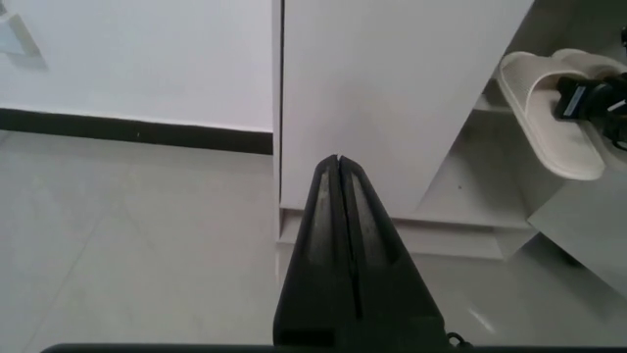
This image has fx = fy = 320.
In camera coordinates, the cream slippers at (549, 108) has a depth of 34.0 centimetres.
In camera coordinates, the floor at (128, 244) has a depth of 56.7 centimetres.
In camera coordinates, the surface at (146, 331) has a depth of 48.4 centimetres.
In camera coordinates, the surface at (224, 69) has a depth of 58.3 centimetres.
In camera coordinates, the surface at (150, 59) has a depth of 57.4 centimetres.
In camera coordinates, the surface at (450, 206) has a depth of 52.9 centimetres.
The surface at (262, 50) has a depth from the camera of 55.4 centimetres.
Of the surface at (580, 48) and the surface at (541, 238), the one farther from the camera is the surface at (541, 238).
